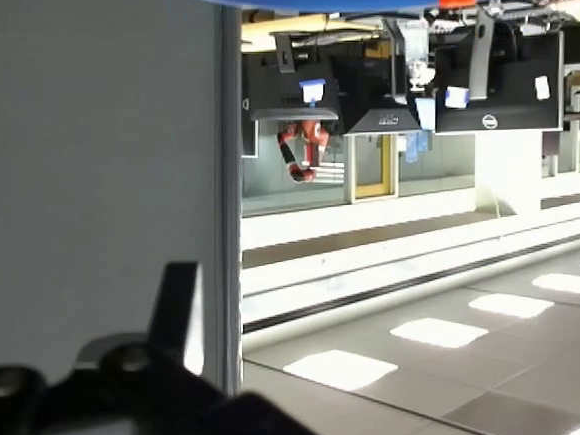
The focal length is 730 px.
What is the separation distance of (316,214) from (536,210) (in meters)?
2.382

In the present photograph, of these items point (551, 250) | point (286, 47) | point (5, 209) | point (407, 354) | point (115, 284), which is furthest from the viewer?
point (551, 250)

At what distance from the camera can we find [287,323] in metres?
4.894

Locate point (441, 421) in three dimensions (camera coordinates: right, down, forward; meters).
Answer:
(0.780, 1.054, 3.844)

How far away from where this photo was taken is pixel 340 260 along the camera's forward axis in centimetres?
527.6

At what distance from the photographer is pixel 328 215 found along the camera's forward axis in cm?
573.6

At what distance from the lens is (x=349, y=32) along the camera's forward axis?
3.810m

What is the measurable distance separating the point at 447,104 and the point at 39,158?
325.7 centimetres

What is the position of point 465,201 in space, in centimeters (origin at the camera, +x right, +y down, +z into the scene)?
(160.2, -14.8, 676.8)

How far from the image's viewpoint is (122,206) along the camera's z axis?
0.620 meters

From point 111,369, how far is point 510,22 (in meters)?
3.718

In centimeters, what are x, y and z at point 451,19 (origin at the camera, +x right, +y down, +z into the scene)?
(77.6, -95.5, 354.2)

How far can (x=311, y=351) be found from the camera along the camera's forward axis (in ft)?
15.263

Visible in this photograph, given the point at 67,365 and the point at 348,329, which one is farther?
the point at 348,329

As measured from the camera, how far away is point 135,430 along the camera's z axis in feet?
0.351

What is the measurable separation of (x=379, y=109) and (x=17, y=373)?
12.657 feet

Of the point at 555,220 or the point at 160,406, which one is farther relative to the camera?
the point at 555,220

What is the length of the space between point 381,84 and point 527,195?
339.8 centimetres

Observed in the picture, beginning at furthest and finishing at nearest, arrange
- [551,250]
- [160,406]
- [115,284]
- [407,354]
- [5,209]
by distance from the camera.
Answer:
[551,250] > [407,354] > [115,284] > [5,209] > [160,406]

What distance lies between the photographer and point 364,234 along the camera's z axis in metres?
5.859

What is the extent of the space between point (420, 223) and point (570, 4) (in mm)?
3484

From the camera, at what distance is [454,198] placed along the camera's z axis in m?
6.654

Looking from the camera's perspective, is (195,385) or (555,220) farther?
(555,220)
